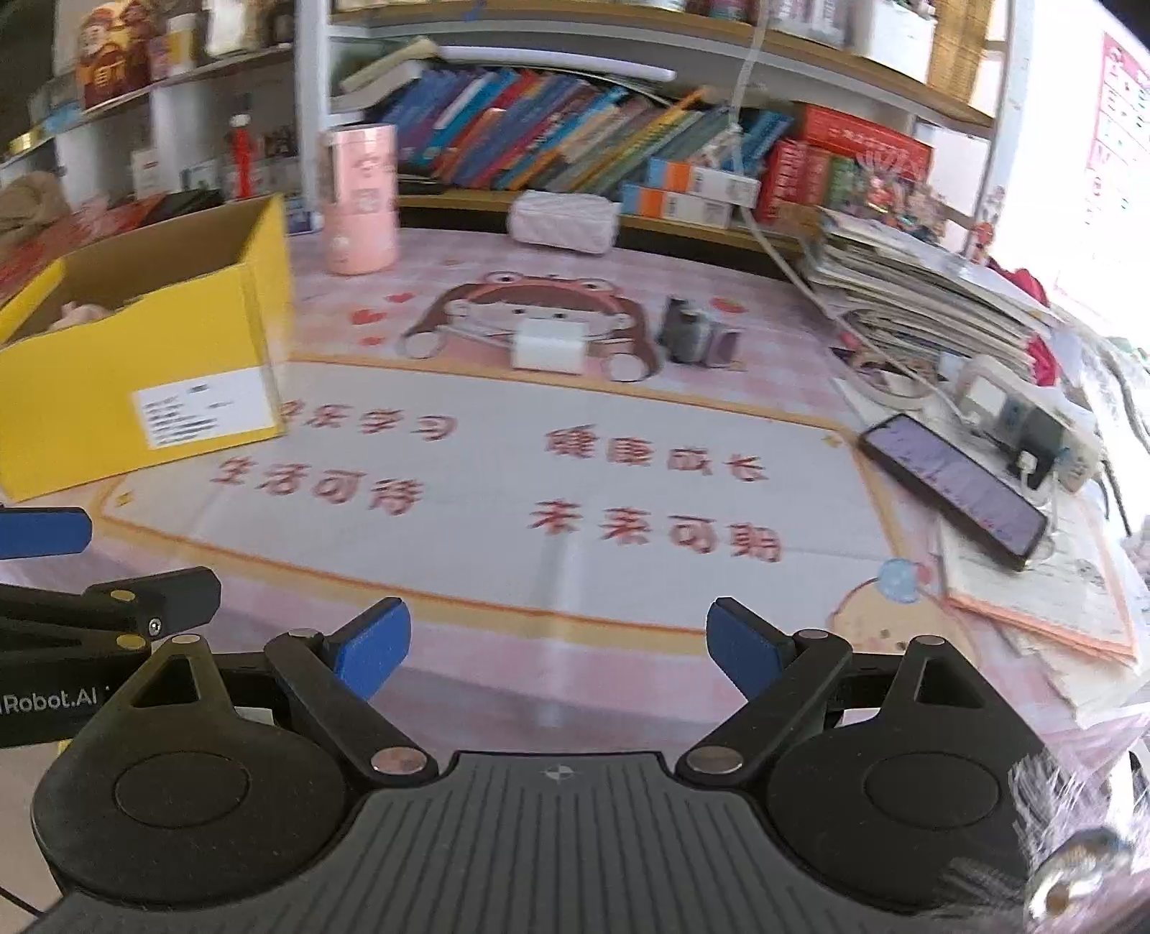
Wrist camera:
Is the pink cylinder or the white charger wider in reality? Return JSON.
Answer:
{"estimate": "pink cylinder"}
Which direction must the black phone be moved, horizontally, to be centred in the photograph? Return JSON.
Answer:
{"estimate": "left"}
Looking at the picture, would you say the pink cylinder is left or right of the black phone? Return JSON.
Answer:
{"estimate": "left"}
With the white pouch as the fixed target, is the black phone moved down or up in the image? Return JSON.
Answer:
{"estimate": "up"}
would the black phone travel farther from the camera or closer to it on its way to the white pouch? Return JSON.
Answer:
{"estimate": "farther"}
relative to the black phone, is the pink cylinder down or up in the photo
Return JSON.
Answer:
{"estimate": "up"}
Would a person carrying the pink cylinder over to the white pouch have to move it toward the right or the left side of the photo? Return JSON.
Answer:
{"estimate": "right"}
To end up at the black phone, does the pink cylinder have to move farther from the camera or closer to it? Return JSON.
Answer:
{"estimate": "closer"}
